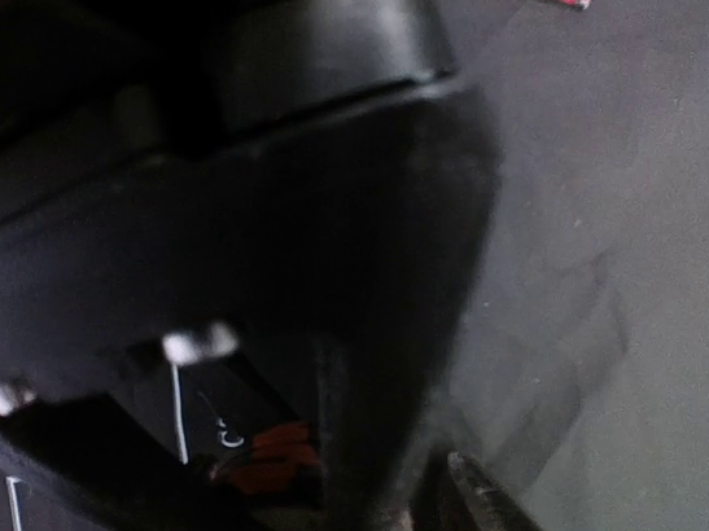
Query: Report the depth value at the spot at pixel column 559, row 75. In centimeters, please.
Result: about 11.4 centimetres
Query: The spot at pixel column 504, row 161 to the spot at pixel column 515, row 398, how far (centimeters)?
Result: about 6.1 centimetres
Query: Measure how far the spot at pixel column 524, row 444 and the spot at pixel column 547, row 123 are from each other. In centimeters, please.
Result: about 8.5 centimetres
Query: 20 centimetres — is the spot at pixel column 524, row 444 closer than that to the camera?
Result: yep
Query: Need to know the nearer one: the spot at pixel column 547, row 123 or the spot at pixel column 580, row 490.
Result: the spot at pixel column 580, row 490
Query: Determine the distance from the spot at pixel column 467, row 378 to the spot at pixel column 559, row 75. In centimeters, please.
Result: about 9.1 centimetres
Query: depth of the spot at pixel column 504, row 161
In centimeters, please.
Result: about 11.2 centimetres
